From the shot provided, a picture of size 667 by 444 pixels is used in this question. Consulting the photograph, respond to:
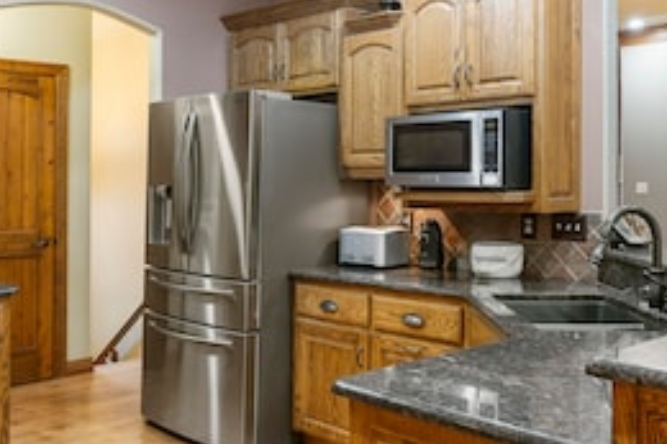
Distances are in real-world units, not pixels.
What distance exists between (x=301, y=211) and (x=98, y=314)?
98.5 inches

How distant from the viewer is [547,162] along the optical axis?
3503 mm

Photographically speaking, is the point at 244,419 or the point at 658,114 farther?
the point at 658,114

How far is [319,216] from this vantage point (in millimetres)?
4144

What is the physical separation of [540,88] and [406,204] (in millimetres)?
940

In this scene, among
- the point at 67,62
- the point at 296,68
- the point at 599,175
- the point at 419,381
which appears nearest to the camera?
the point at 419,381

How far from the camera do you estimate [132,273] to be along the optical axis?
6121 mm

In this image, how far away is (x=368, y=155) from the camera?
410 centimetres

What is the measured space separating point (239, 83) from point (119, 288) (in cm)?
205

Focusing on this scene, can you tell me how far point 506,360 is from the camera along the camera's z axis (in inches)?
75.9

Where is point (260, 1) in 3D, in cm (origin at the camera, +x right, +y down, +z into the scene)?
(-47, -141, 515)

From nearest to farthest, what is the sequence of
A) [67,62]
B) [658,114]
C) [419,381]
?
[419,381] < [67,62] < [658,114]

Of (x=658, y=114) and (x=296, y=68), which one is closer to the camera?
(x=296, y=68)

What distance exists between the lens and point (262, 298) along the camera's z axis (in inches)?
152

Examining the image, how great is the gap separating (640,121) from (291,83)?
6.10 meters

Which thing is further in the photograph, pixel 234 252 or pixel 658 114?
pixel 658 114

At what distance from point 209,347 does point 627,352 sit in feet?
9.60

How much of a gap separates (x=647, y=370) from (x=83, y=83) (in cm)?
515

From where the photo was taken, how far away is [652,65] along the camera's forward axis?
9192 millimetres

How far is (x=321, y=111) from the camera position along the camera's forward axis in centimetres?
412

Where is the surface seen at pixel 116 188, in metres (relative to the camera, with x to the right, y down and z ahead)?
(-1.61, -0.25, 5.92)

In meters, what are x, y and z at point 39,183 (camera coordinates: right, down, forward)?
(-2.00, -0.26, 5.44)

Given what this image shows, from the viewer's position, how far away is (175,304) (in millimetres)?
4145
